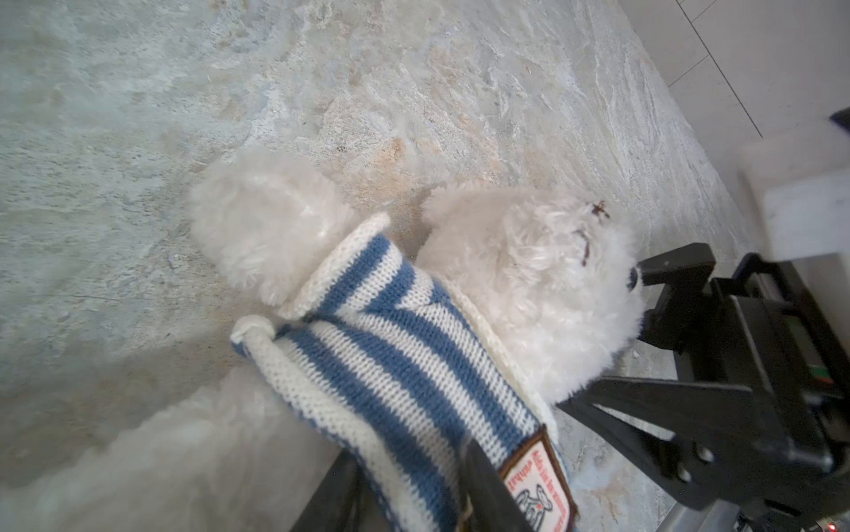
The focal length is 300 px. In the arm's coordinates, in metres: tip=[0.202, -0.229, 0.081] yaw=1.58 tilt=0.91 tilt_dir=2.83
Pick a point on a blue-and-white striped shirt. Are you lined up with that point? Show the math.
Blue-and-white striped shirt: pixel (391, 368)
Going straight down, the gripper lands at: (407, 455)
Gap right in the image: about -0.008 m
Gap up in the image: about 0.023 m
Image right, in the arm's axes = (cos(yaw), sin(yaw)) = (cos(1.58), sin(1.58)) = (-0.009, 1.000)
Image up, in the arm's axes = (-sin(yaw), cos(yaw)) = (-1.000, -0.009)
Move = gap right * image right + gap up * image up = -0.008 * (-0.009, 1.000) + 0.023 * (-1.000, -0.009) = (-0.023, -0.008) m
New position = tip + move = (0.202, -0.229) + (-0.023, -0.008) = (0.179, -0.237) m
Length of the move = sqrt((-0.023)^2 + (-0.008)^2) = 0.024 m
Lined up (within 0.02 m)? 0.024 >= 0.02, so no
